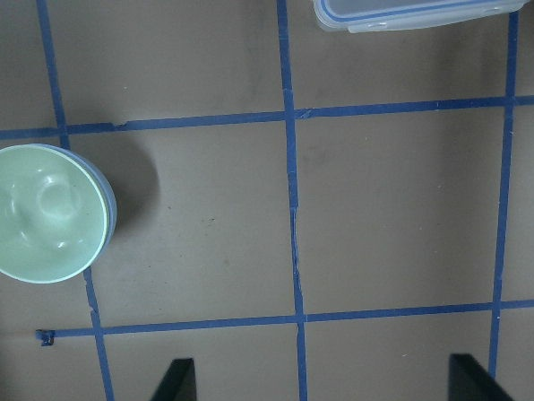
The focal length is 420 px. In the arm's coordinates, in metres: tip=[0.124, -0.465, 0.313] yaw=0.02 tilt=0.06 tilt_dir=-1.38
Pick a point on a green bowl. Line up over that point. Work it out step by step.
Green bowl: at (56, 205)
Going straight down, the gripper lands at: (296, 219)
Error right in the image ≈ -0.264 m
Error up in the image ≈ 0.023 m
Image right, in the arm's axes = (cos(yaw), sin(yaw)) = (cos(0.02), sin(0.02)) = (1.000, 0.020)
Image up, in the arm's axes = (-sin(yaw), cos(yaw)) = (-0.020, 1.000)
Move = error right · image right + error up · image up = -0.264 · (1.000, 0.020) + 0.023 · (-0.020, 1.000) = (-0.264, 0.018) m
New position = tip + move = (0.124, -0.465) + (-0.264, 0.018) = (-0.140, -0.447) m
Length of the move = √((-0.264)² + 0.018²) = 0.265 m
Lined up before moving (within 0.02 m)? 0.265 ≥ 0.02, so no
